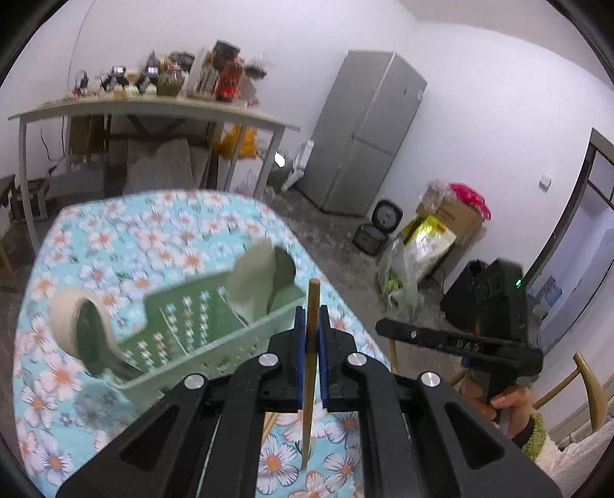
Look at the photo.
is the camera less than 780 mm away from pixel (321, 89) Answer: No
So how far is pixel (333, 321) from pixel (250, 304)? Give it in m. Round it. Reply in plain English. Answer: Measured in 3D, the distance from pixel (333, 321) to pixel (250, 304) is 0.22 m.
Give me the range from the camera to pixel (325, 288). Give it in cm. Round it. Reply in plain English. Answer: The range from the camera to pixel (325, 288) is 46 cm.
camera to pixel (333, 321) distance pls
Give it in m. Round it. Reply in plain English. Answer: The range from the camera to pixel (333, 321) is 0.40 m.
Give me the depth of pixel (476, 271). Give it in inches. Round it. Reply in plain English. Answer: The camera is separated from pixel (476, 271) by 56 in.
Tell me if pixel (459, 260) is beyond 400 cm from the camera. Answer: No
